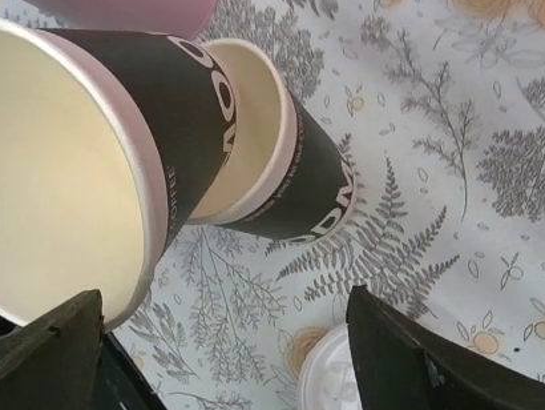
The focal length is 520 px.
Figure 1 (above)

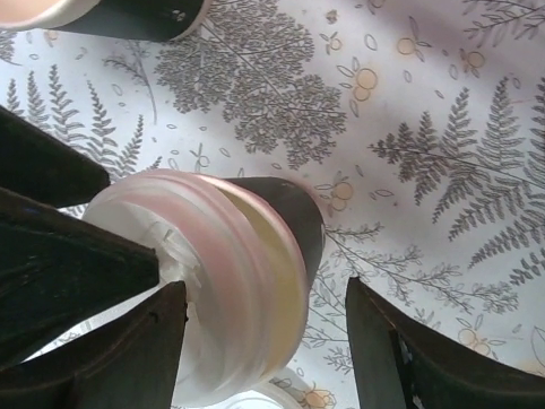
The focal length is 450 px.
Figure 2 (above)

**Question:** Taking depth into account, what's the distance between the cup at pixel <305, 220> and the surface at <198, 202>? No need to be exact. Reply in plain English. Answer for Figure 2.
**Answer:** The distance is about 95 millimeters.

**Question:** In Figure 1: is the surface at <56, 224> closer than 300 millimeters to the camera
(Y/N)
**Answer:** Y

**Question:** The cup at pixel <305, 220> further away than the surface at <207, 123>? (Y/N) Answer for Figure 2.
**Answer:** N

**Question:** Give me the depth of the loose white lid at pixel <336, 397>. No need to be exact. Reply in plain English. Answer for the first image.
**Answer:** I'd estimate 294 millimeters.

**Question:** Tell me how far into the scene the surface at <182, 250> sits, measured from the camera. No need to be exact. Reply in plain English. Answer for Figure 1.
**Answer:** Around 367 millimeters.

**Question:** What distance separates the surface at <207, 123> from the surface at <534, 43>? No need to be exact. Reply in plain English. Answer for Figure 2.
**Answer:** About 172 millimeters.

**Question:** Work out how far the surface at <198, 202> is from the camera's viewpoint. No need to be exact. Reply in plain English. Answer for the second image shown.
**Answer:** Maybe 146 millimeters.

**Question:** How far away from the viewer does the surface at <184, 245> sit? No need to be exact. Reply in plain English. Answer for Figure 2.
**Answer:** 143 millimeters, roughly.

